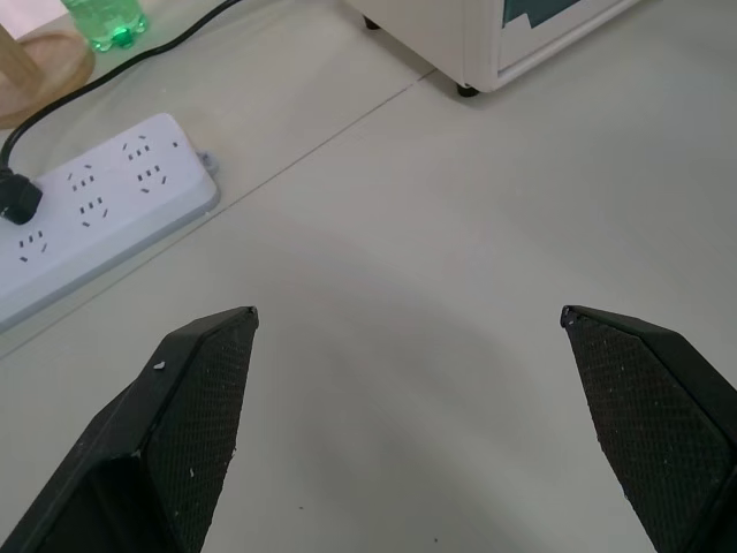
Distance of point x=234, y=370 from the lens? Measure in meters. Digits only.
0.088
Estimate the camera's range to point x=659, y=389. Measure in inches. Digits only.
2.7
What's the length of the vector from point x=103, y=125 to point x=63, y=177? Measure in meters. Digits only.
0.084
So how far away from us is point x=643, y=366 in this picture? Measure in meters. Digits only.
0.073
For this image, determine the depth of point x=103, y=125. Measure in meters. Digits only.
0.374
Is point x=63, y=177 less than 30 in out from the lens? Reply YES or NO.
YES
